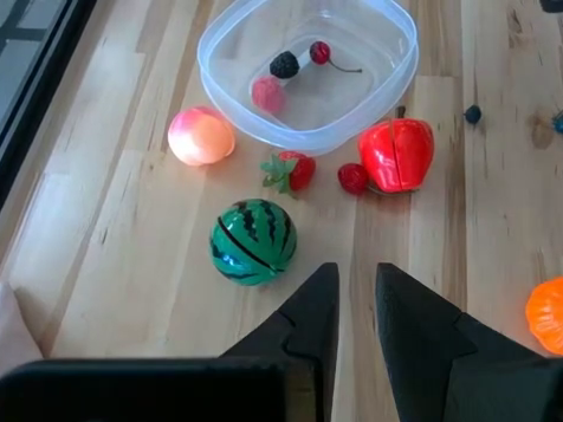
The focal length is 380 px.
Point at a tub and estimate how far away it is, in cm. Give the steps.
Location: (211, 83)
Opposite edges: (201, 78), (413, 78)
Size in the image = 413 - 201 = 212 px
Real size ~ 20.4 cm
Depth = focal length * real size / size in the image = 380 * 20.4 / 212 = 36.6 cm
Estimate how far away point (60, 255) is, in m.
0.320
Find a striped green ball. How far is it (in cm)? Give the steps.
Location: (252, 241)
Opposite edges: (209, 242), (296, 242)
Size in the image = 296 - 209 = 87 px
Real size ~ 5.9 cm
Depth = focal length * real size / size in the image = 380 * 5.9 / 87 = 25.8 cm
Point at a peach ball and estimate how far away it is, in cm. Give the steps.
Location: (200, 136)
Opposite edges: (178, 113), (222, 160)
Size in the image = sqrt((222 - 178)**2 + (160 - 113)**2) = 64 px
Real size ~ 5.0 cm
Depth = focal length * real size / size in the image = 380 * 5.0 / 64 = 29.7 cm
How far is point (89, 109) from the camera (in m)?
0.377
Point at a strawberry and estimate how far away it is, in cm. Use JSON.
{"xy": [291, 173], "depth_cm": 30.5}
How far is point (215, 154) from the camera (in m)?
0.321
